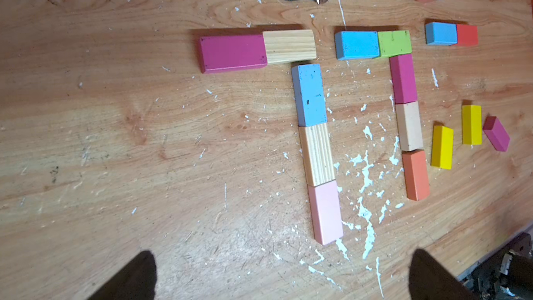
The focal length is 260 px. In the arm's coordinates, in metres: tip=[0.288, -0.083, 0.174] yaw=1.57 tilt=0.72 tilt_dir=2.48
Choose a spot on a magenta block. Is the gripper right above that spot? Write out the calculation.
Magenta block: at (228, 52)
Spot straight below the gripper: (199, 188)
Offset right in the image: about 0.019 m
Offset up in the image: about 0.113 m
Image right, in the arm's axes = (cos(yaw), sin(yaw)) = (cos(1.57), sin(1.57)) = (0.001, 1.000)
Image up, in the arm's axes = (-sin(yaw), cos(yaw)) = (-1.000, 0.001)
Move = offset right * image right + offset up * image up = 0.019 * (0.001, 1.000) + 0.113 * (-1.000, 0.001) = (-0.113, 0.019) m
New position = tip + move = (0.288, -0.083) + (-0.113, 0.019) = (0.175, -0.064) m
Distance to move = sqrt((-0.113)^2 + 0.019^2) = 0.115 m
Lined up (within 0.02 m)? 0.115 >= 0.02, so no
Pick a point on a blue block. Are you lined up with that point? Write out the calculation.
Blue block: at (305, 73)
Spot straight below the gripper: (199, 188)
Offset right in the image: about 0.102 m
Offset up in the image: about 0.104 m
Image right, in the arm's axes = (cos(yaw), sin(yaw)) = (cos(1.57), sin(1.57)) = (0.001, 1.000)
Image up, in the arm's axes = (-sin(yaw), cos(yaw)) = (-1.000, 0.001)
Move = offset right * image right + offset up * image up = 0.102 * (0.001, 1.000) + 0.104 * (-1.000, 0.001) = (-0.104, 0.102) m
New position = tip + move = (0.288, -0.083) + (-0.104, 0.102) = (0.184, 0.019) m
Distance to move = sqrt((-0.104)^2 + 0.102^2) = 0.146 m
Lined up (within 0.02 m)? 0.146 >= 0.02, so no
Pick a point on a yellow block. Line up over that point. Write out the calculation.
Yellow block: at (442, 132)
Spot straight below the gripper: (199, 188)
Offset right in the image: about 0.339 m
Offset up in the image: about 0.048 m
Image right, in the arm's axes = (cos(yaw), sin(yaw)) = (cos(1.57), sin(1.57)) = (0.001, 1.000)
Image up, in the arm's axes = (-sin(yaw), cos(yaw)) = (-1.000, 0.001)
Move = offset right * image right + offset up * image up = 0.339 * (0.001, 1.000) + 0.048 * (-1.000, 0.001) = (-0.048, 0.339) m
New position = tip + move = (0.288, -0.083) + (-0.048, 0.339) = (0.240, 0.256) m
Distance to move = sqrt((-0.048)^2 + 0.339^2) = 0.342 m
Lined up to begin with (within 0.02 m)? 0.342 >= 0.02, so no
